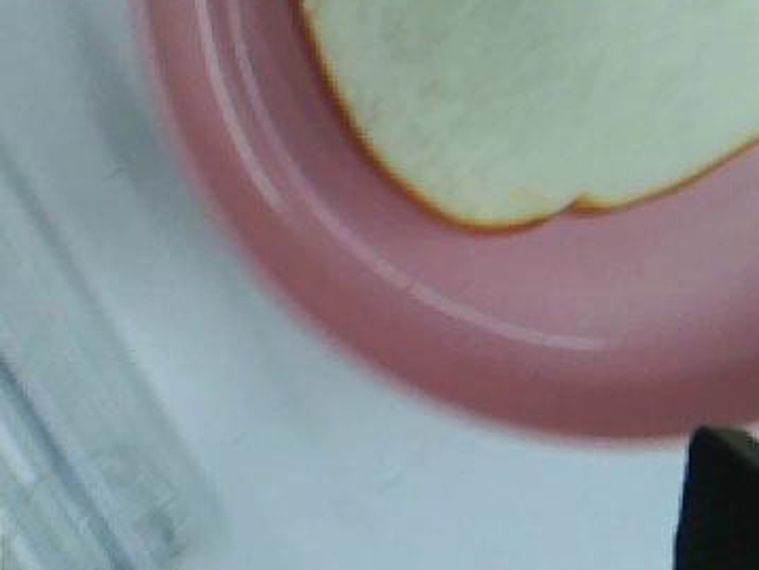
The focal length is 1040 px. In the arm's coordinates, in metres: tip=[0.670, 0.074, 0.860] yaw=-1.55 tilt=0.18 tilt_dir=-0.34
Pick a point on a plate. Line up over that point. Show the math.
Plate: pixel (736, 299)
Spot straight below the gripper: (294, 284)
Gap right in the image ≈ 0.106 m
Gap up in the image ≈ -0.008 m
Image right, in the arm's axes = (cos(yaw), sin(yaw)) = (cos(-1.55), sin(-1.55)) = (0.021, -1.000)
Image up, in the arm's axes = (-sin(yaw), cos(yaw)) = (1.000, 0.021)
Move = gap right × image right + gap up × image up = 0.106 × (0.021, -1.000) + (-0.008) × (1.000, 0.021) = (-0.006, -0.106) m
Goal = tip + move = (0.670, 0.074) + (-0.006, -0.106) = (0.664, -0.032) m
Distance to move = √((-0.006)² + (-0.106)²) = 0.106 m
Lined up to begin with (within 0.02 m)? 0.106 ≥ 0.02, so no
